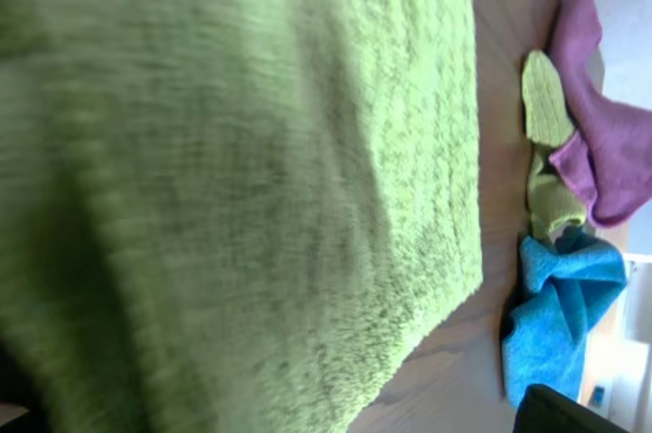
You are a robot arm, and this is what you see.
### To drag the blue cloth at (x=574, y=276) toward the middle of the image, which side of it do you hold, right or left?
left

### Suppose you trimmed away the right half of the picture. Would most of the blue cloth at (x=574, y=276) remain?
no

